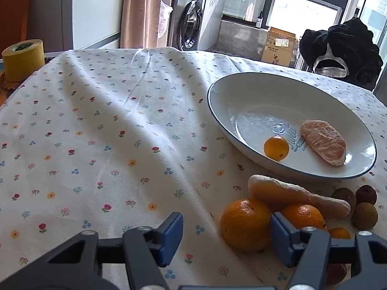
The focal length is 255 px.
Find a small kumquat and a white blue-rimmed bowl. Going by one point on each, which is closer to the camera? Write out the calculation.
Small kumquat: pixel (276, 148), depth ≈ 24.8 cm
White blue-rimmed bowl: pixel (230, 83), depth ≈ 31.5 cm
Compare the depths: 24.8 < 31.5
Closer: small kumquat
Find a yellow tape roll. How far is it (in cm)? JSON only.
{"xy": [22, 59], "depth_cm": 28.9}
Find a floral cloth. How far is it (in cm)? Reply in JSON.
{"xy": [93, 140], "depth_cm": 23.4}
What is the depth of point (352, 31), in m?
1.066
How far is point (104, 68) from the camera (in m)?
0.364
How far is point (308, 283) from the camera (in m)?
0.062
